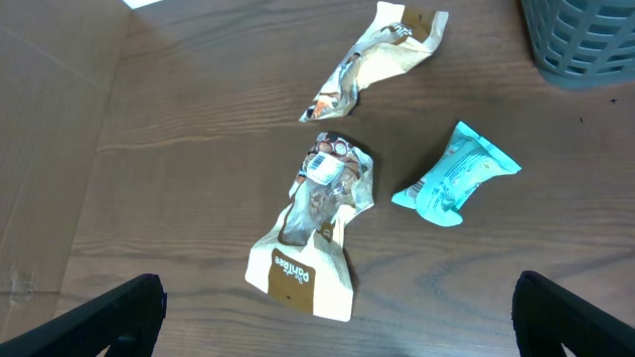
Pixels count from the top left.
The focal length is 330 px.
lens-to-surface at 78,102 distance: 59.7 centimetres
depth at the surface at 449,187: 35.1 centimetres
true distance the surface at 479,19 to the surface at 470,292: 35.7 centimetres
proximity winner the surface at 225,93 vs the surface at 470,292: the surface at 470,292
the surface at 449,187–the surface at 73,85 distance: 65.9 centimetres
